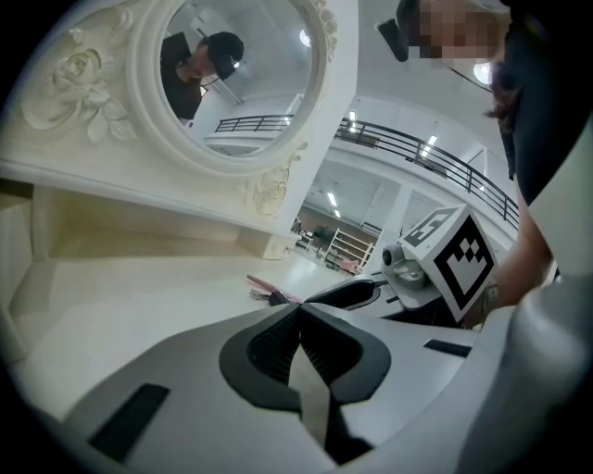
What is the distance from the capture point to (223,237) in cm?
34.8

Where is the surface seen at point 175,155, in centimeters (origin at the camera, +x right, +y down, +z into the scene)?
(-19.6, -13.2, 16.6)

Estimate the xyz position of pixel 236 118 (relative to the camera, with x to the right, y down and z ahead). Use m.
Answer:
(-2.243, -4.391, 4.096)

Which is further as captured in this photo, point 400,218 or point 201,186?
point 400,218

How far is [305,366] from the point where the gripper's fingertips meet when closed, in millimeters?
81

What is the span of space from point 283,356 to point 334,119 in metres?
0.94

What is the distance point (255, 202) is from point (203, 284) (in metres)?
0.29

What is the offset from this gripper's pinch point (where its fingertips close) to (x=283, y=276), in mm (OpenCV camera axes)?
(-38, 40, 207)

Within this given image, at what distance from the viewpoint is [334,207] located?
443.8cm

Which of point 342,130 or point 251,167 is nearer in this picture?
point 251,167

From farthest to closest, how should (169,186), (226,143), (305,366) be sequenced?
(226,143), (169,186), (305,366)

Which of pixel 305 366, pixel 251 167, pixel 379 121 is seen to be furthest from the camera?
pixel 379 121

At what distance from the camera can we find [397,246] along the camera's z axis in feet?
0.42

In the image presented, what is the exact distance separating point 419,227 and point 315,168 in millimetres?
709

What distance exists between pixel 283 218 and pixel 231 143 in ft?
14.99

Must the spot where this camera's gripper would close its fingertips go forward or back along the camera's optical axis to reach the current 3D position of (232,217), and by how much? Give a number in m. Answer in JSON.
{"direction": "forward", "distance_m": 0.109}

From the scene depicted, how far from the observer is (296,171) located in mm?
505

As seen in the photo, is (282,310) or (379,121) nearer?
(282,310)

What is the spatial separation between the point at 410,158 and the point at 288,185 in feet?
9.74

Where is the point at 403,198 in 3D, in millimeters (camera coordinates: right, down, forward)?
(1808, -639, 2004)

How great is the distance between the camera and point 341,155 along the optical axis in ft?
8.09

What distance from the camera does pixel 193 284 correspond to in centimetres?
15.0

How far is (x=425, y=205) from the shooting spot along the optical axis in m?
2.06

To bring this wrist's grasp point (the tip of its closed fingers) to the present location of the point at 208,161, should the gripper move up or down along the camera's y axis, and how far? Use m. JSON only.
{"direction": "up", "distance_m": 0.195}

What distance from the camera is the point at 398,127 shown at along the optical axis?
229.7cm

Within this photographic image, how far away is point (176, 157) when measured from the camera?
17.0 centimetres

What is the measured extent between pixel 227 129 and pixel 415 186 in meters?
6.08
